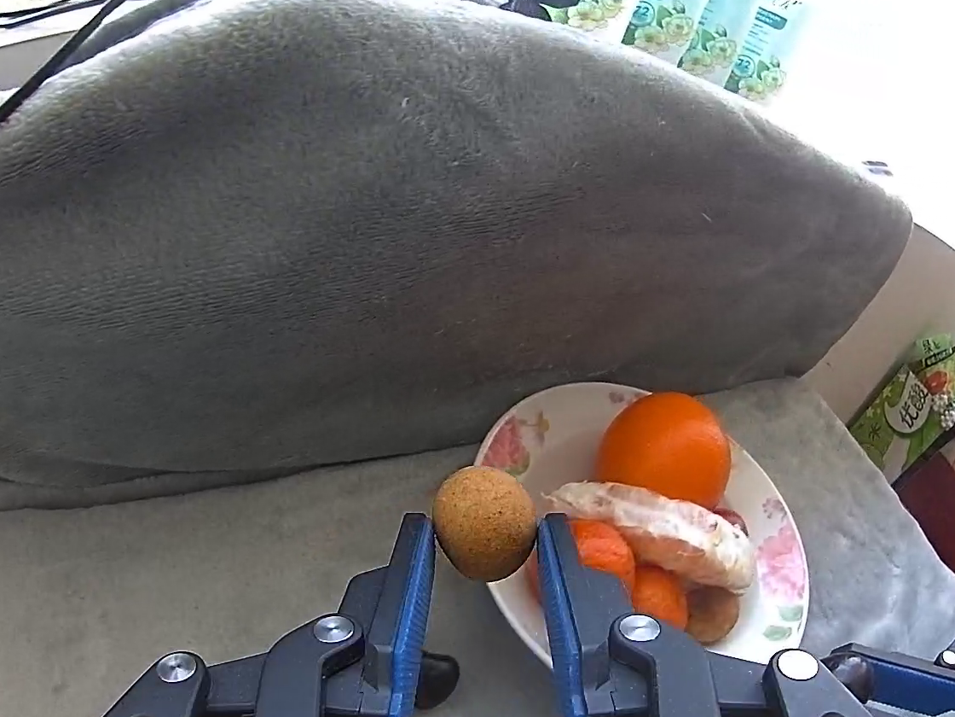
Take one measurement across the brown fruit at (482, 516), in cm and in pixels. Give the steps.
True size ≈ 2.7 cm
Endpoints: (456, 471), (515, 572)
Size in the image = √((515 − 456)² + (572 − 471)²) = 117 px
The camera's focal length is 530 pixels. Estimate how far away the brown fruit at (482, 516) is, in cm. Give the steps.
Depth = focal length × true size ÷ size in the image = 530 × 2.7 ÷ 117 = 12.2 cm
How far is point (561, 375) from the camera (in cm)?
27.1
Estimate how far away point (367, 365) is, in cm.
19.5
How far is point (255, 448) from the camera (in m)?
0.20
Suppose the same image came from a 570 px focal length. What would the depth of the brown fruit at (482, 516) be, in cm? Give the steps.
Depth = focal length × true size ÷ size in the image = 570 × 2.7 ÷ 117 = 13.2 cm
